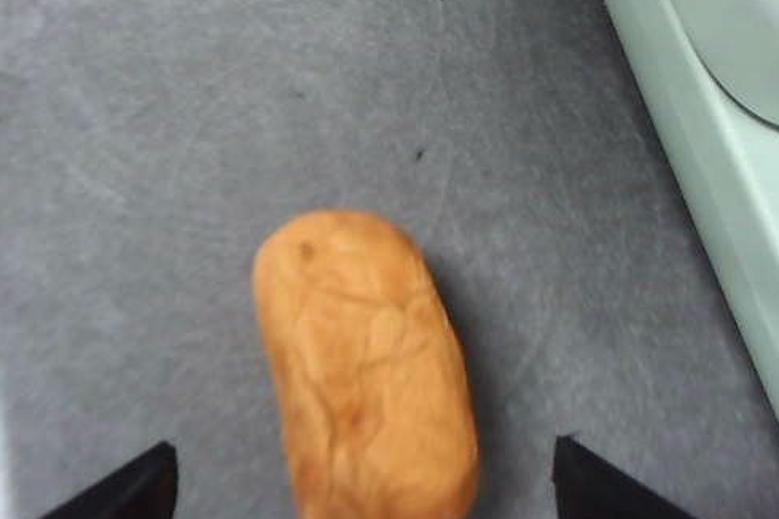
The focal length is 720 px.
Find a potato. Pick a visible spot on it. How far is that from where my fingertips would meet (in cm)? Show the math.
Where the fingertips would meet: pixel (370, 464), depth ≈ 12.3 cm
Potato: pixel (364, 354), depth ≈ 17.2 cm
Forward = object depth − fingertip depth = 17.2 − 12.3 = 4.9 cm
Right of the fingertips ≈ -0.1 cm
Down from the fingertips ≈ -1.5 cm
Distance = √(forward² + right² + down²) = √(4.9² + (-0.1)² + (-1.5)²) = 5.1 cm
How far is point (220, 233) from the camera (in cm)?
23.1
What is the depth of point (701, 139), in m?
0.19
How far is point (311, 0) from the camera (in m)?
0.26
